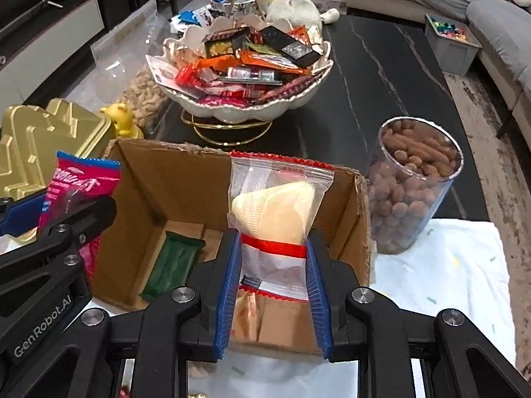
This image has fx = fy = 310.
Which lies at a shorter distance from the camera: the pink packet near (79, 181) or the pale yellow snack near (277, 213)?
pale yellow snack
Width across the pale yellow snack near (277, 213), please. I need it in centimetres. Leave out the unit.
2.2
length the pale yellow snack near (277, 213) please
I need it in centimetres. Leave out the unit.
3.2
